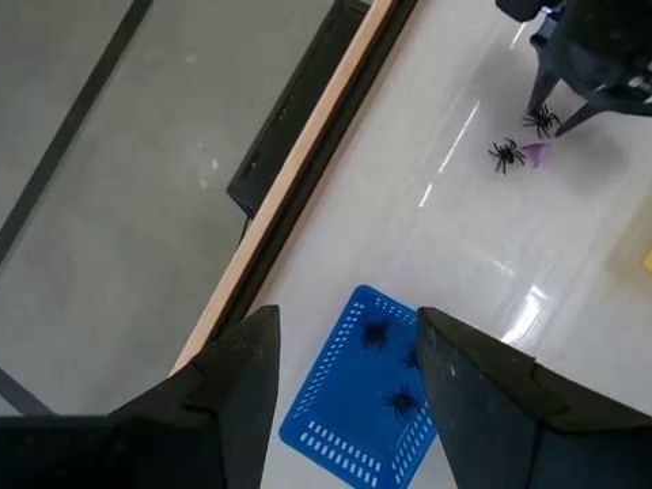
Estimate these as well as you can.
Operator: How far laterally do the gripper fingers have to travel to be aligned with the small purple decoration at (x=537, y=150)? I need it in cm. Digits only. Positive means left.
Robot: -20.5
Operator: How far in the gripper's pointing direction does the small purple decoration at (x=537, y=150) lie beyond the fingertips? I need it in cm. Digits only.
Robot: 32.7
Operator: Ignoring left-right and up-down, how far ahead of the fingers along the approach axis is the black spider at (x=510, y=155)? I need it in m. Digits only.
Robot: 0.328
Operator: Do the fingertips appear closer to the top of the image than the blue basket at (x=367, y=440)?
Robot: yes
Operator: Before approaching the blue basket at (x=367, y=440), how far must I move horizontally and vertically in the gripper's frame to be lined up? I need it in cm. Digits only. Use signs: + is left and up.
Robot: [-4.3, -25.6]
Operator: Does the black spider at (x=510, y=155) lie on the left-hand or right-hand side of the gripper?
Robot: right
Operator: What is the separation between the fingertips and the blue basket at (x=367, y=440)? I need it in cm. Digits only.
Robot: 34.7
